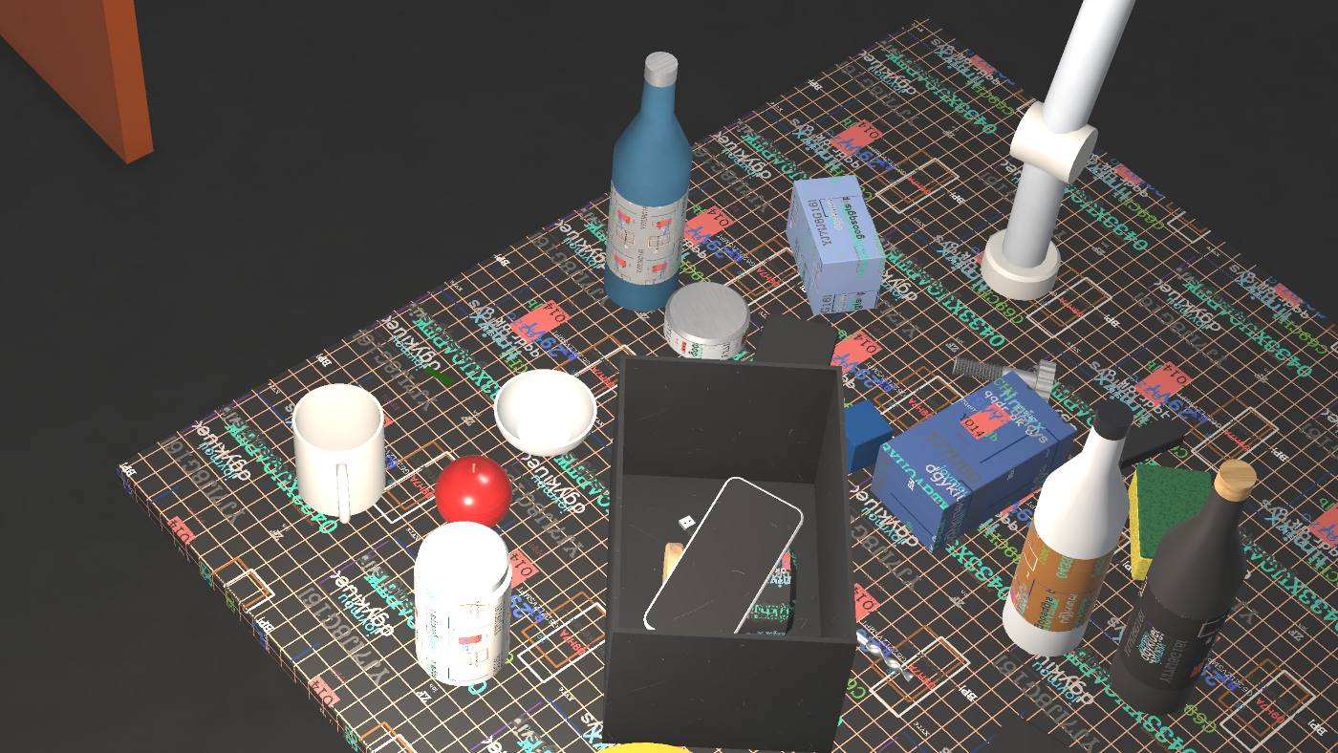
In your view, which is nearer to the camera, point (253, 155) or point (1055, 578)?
point (1055, 578)

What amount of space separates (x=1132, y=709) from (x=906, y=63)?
0.863 m

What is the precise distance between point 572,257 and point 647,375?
0.327m

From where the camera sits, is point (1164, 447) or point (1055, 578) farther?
point (1164, 447)

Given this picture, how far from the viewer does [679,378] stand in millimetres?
2076

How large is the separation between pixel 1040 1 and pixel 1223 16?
29.6 cm

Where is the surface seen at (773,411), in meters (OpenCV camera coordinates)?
(0.096, 0.032, 2.110)

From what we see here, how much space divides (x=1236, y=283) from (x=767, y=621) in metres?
0.712

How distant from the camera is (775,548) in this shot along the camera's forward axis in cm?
201.3

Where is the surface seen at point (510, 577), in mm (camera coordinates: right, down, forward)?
(-134, 171, 1949)

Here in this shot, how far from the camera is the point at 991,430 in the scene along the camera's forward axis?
85.22 inches

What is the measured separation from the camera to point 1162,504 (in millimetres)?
2158

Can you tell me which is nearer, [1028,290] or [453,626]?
[453,626]

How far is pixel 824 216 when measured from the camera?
232.2 centimetres

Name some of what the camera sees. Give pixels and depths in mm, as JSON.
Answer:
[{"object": "bottle", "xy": [649, 197], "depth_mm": 2200}]

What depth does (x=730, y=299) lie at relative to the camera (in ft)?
7.532

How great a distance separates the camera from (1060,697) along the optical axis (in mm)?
2057

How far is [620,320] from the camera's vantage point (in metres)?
2.314
